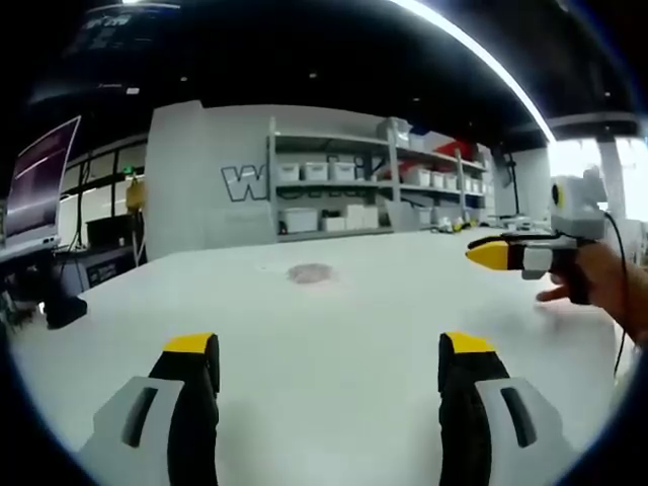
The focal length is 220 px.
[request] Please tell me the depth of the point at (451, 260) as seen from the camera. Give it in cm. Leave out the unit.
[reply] 45.6
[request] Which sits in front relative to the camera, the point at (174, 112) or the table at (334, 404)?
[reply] table at (334, 404)
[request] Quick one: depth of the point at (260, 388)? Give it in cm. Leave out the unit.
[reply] 12.2
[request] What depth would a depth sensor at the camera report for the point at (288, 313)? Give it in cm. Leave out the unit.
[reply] 25.4
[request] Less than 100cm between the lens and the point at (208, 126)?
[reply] No
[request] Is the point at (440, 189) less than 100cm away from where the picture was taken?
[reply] No
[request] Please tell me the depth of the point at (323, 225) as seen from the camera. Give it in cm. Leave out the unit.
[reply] 261.8
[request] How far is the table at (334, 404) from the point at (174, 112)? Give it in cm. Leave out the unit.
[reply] 321.0
